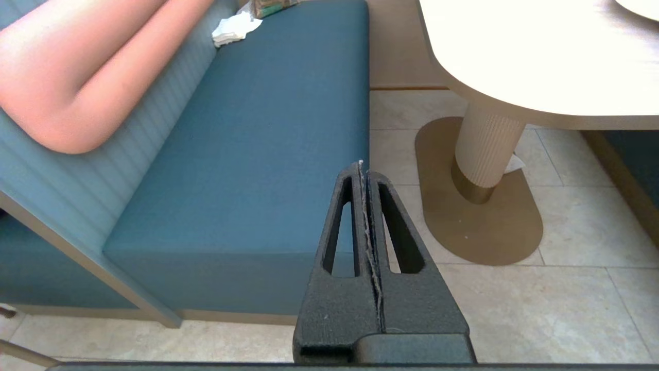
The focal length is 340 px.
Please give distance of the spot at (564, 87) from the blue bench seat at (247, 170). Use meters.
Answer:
~0.558 m
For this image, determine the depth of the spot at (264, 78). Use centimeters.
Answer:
~95.0 cm
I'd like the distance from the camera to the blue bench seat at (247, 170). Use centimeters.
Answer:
~71.0 cm
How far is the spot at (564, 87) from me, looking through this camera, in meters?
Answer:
~0.394 m
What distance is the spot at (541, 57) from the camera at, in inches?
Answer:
~17.3 in
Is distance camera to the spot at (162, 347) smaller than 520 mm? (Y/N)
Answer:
N
